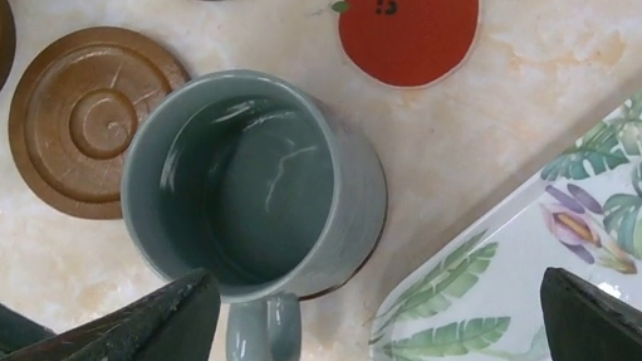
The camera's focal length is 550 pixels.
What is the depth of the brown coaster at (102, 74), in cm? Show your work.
True size: about 10.6 cm
Opposite edges: (45, 200), (127, 30)
Size in the image = sqrt((127 - 45)^2 + (200 - 30)^2) = 189 px
Distance from the camera = focal length * true size / size in the image = 550 * 10.6 / 189 = 30.8 cm
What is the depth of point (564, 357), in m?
0.130
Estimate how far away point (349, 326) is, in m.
0.299
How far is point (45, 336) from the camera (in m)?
0.312
